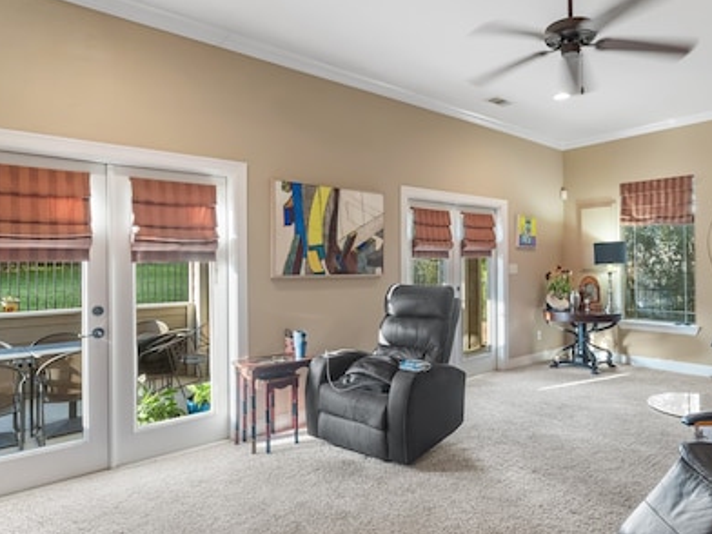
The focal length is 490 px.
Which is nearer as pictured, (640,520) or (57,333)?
(640,520)

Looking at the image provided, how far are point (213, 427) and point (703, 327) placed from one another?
5.12m

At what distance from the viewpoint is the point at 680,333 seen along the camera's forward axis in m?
5.29

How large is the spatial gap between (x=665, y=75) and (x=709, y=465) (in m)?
3.58

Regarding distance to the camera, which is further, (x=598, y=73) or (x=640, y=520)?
(x=598, y=73)

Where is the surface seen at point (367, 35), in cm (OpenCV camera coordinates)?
(11, -171, 365)

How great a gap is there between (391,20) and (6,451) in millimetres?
3547

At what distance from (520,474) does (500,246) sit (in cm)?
329

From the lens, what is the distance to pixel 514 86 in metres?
4.52

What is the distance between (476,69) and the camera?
4180mm

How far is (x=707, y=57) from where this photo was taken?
367 cm

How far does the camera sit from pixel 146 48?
11.2 feet

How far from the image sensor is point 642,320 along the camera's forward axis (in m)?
5.70

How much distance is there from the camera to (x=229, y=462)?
11.0ft

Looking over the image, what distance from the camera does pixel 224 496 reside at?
2.85 m

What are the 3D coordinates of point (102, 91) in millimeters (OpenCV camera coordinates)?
(-1527, -1082, 3250)

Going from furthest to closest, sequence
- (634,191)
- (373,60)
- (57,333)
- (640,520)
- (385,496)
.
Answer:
(634,191), (373,60), (57,333), (385,496), (640,520)

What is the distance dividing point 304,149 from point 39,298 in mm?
2068

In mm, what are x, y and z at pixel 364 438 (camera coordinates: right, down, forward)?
(75, 1119, 3240)

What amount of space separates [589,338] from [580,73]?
427cm

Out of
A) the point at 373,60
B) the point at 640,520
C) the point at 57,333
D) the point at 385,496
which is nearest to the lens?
the point at 640,520

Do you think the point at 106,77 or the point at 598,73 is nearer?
the point at 106,77

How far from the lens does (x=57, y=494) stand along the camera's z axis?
9.81 ft
